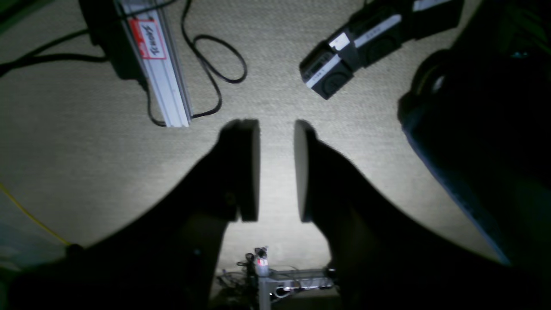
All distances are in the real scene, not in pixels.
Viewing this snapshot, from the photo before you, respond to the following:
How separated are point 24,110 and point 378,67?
39.99 inches

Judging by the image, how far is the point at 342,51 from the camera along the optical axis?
0.535 m

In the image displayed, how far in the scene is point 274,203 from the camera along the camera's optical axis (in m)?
1.003

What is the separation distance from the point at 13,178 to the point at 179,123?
75.6cm

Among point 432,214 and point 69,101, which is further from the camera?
point 432,214

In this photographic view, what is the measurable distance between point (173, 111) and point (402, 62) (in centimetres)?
61.4

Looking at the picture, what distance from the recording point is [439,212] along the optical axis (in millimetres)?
1116

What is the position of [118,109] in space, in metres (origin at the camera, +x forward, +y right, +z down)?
(0.694, -0.467, -0.135)

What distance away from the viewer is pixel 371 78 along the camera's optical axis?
0.654 metres

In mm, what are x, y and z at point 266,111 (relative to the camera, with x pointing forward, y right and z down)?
(707, -30, -132)

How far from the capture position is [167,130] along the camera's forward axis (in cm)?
75.2

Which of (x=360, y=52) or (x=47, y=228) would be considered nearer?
(x=360, y=52)

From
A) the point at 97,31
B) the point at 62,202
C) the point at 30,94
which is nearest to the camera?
the point at 97,31

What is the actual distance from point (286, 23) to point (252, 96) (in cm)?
20.7

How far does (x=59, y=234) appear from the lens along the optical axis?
108.1 centimetres

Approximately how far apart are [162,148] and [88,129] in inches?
8.66

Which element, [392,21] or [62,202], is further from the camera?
[62,202]

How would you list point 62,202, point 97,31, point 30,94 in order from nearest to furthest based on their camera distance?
point 97,31, point 30,94, point 62,202

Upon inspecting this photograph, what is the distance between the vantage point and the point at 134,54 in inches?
19.80

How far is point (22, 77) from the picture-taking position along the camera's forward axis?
61.3cm

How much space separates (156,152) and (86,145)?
0.219m

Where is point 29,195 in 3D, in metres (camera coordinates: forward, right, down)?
(0.908, -0.965, 0.158)

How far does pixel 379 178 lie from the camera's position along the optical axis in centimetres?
92.9
